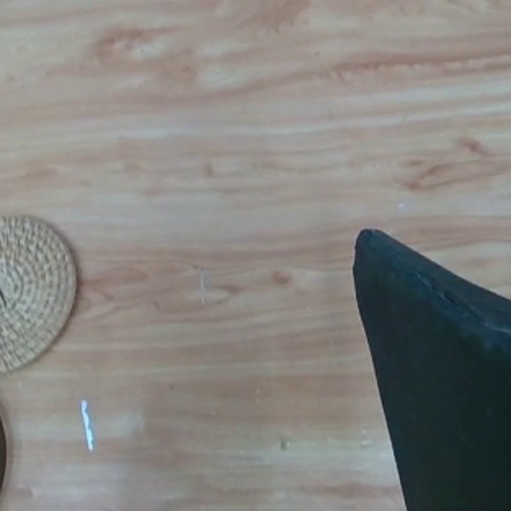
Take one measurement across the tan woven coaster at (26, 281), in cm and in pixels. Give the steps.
True span ≈ 9.3 cm
Opposite edges: (9, 370), (32, 218)
Span in pixels = √((32 − 9)² + (370 − 218)²) = 154 px
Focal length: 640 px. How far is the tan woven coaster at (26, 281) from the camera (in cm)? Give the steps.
Depth = focal length × true span ÷ span in pixels = 640 × 9.3 ÷ 154 = 38.6 cm
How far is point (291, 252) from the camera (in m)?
0.372
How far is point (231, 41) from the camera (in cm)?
44.5
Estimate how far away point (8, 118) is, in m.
0.450
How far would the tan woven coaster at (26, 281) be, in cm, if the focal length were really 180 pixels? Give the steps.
Depth = focal length × true span ÷ span in pixels = 180 × 9.3 ÷ 154 = 10.9 cm
